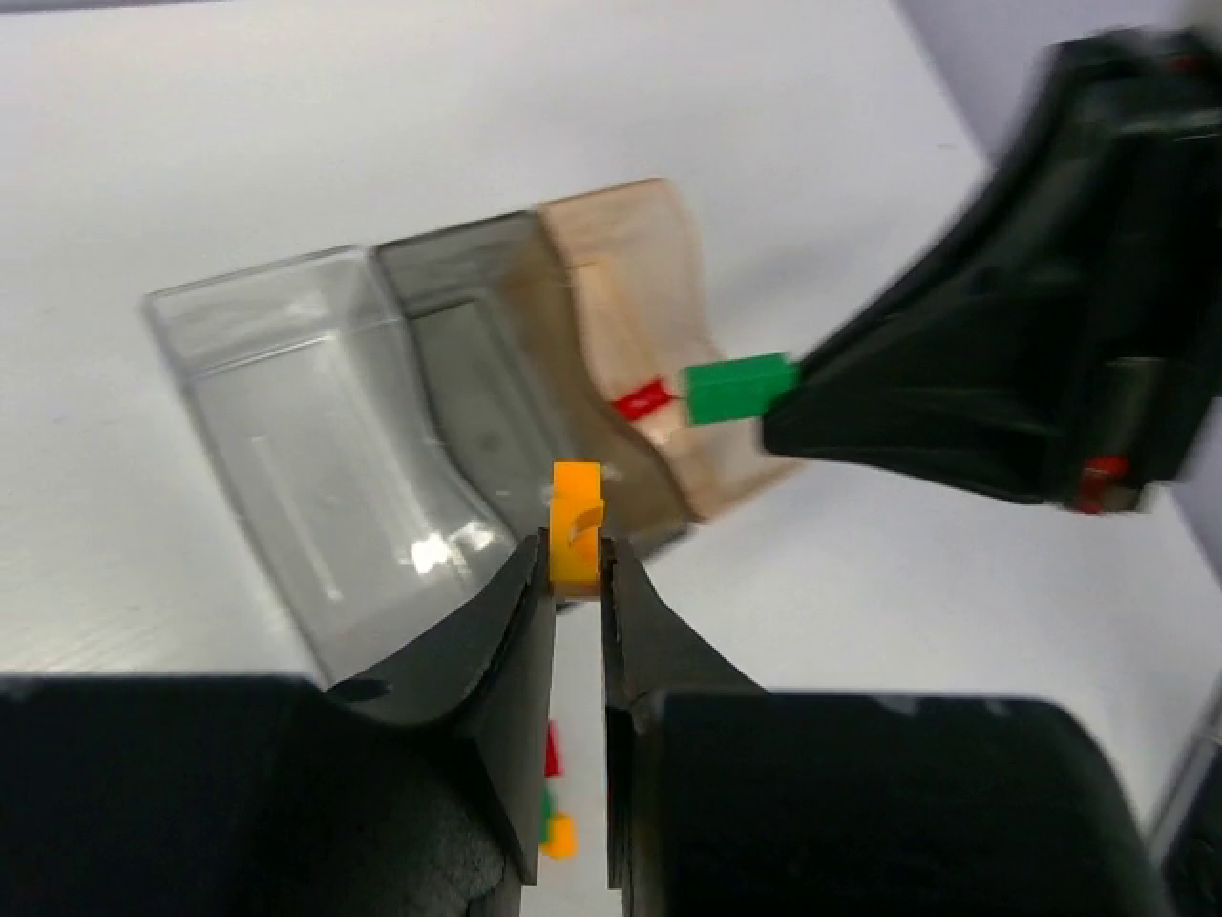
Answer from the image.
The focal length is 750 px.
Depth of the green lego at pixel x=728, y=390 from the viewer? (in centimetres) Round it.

22

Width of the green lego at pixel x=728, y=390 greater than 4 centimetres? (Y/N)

N

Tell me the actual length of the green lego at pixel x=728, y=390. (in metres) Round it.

0.03

